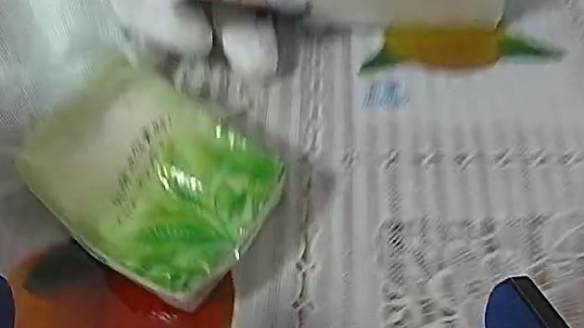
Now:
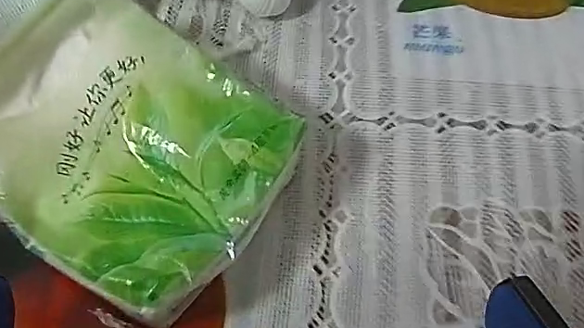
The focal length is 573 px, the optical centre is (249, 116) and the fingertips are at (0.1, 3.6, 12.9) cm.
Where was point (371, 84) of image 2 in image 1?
[337, 130]
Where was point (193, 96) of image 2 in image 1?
[206, 147]
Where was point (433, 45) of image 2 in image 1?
[385, 99]
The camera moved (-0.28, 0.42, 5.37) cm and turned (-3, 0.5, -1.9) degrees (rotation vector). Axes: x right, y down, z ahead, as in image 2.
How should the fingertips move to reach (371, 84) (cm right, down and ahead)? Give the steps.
In image 1: (337, 130)
Lens distortion: small
Corrected for the turn = (337, 130) rotated by (3, -0.5, 1.9) degrees = (332, 103)
Parallax in x = 332 - 371 = -39 px
Pixels from centre = 332 - 249 = 83 px
Depth = (focal length × move right - pixels from centre × move ahead) / parallax = (573 × (-0.28) - 83 × 5.37) / (-39) = (-160.44 - 445.71) / (-39) = -606.15 / (-39) = 15.5 cm
Right of the camera = (x - centre x) × depth / focal length = (371 - 249) × 15.5 / 573 = 3.3 cm
Down from the camera = (y - centre y) × depth / focal length = (84 - 116) × 15.5 / 573 = -0.9 cm
From the fingertips = (right, down, depth) - fingertips = (3.3, -0.9, 15.5) - (0.1, 3.6, 12.9) = (3.2, -4.5, 2.6) cm
Between the fingers? no
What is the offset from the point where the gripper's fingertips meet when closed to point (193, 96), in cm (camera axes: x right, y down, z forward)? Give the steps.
In image 1: (206, 147)
Lens distortion: too large to triangulate
Depth ≈ 12.3 cm
Right of the camera = (x - centre x) × depth / focal length = (193 - 249) × 12.3 / 573 = -1.2 cm
Down from the camera = (y - centre y) × depth / focal length = (96 - 116) × 12.3 / 573 = -0.4 cm
From the fingertips = (right, down, depth) - fingertips = (-1.2, -0.4, 12.3) - (0.1, 3.6, 12.9) = (-1.3, -4.0, -0.6) cm
Between the fingers? no
